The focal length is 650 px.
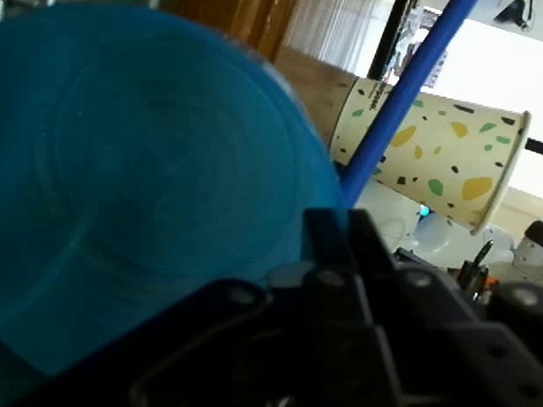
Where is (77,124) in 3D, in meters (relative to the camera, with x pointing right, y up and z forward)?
(-0.059, 0.024, 0.191)

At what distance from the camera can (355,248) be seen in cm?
14.7

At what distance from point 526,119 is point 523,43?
387.7 centimetres

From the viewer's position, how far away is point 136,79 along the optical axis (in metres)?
0.18

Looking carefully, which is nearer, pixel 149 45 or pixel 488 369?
pixel 488 369

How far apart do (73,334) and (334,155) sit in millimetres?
272

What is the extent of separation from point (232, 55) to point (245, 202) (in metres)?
0.05

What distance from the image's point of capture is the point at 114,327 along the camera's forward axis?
211 mm

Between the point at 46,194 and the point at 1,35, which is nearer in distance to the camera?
the point at 1,35

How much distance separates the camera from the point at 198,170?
0.644ft

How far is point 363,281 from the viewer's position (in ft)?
0.45

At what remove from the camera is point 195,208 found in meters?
0.20

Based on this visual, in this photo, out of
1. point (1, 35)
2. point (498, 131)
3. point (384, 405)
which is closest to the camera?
point (384, 405)

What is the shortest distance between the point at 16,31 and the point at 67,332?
0.10m

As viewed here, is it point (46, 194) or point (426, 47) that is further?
point (426, 47)

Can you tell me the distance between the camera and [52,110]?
0.19 meters

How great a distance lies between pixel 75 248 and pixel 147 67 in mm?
67

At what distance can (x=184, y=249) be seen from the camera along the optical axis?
0.677 feet

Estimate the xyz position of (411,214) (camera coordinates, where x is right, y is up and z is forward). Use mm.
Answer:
(252, -20, 1214)

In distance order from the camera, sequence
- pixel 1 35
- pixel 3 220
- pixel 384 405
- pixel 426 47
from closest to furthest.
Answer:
pixel 384 405 < pixel 1 35 < pixel 3 220 < pixel 426 47

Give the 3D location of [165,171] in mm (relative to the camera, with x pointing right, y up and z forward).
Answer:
(-33, 10, 198)

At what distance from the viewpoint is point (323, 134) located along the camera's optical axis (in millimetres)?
415

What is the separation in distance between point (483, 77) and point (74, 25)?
163.12 inches
